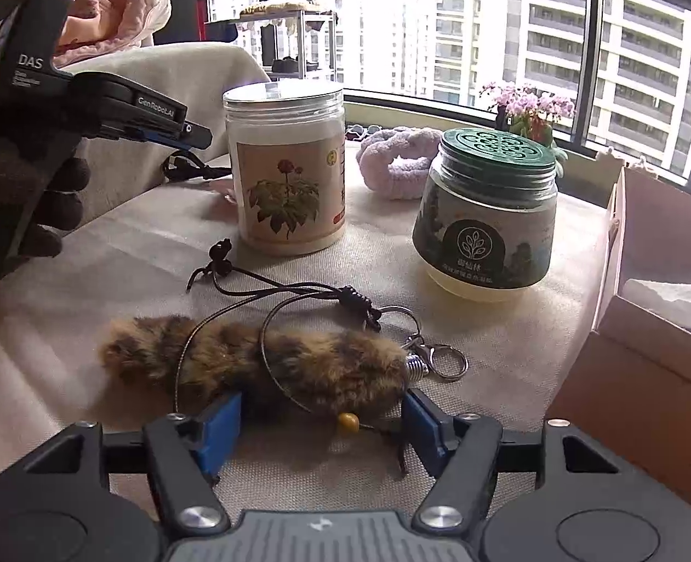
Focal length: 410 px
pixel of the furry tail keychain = (255, 363)
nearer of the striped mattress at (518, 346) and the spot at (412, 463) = no striped mattress visible
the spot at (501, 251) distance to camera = 0.197 meters
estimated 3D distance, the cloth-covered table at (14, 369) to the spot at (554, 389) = 0.281 meters
